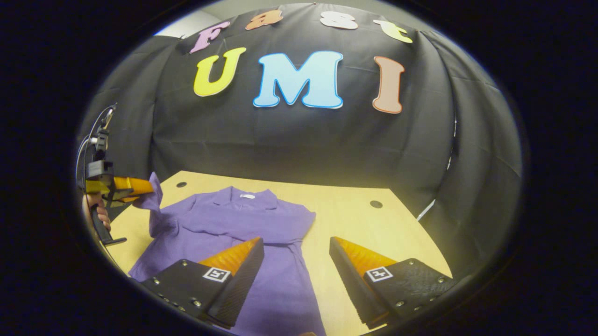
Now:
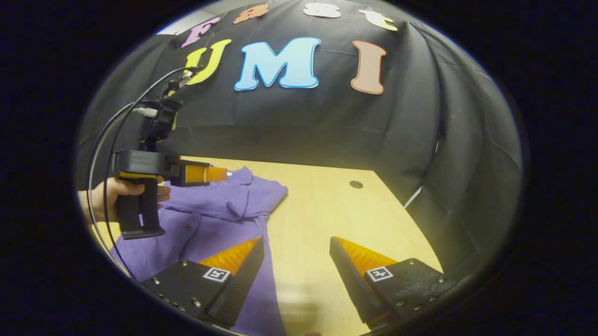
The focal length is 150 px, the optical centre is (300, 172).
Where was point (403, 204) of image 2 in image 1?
[417, 217]
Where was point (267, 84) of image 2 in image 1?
[289, 102]
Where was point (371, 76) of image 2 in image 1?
[391, 95]
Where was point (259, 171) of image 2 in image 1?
[280, 192]
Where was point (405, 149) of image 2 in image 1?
[420, 167]
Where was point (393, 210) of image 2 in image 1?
[409, 224]
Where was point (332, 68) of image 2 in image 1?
[354, 86]
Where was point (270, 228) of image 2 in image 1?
[304, 253]
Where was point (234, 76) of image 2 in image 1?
[252, 90]
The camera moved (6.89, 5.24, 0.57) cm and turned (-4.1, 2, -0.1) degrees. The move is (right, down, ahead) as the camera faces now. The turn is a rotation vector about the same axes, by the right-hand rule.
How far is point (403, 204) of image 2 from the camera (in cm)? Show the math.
Same point in image 1: (417, 217)
Lens distortion: too large to triangulate
Depth ≈ 64.5 cm
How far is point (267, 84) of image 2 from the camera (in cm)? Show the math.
Same point in image 1: (289, 102)
Lens distortion: too large to triangulate
Depth ≈ 48.8 cm
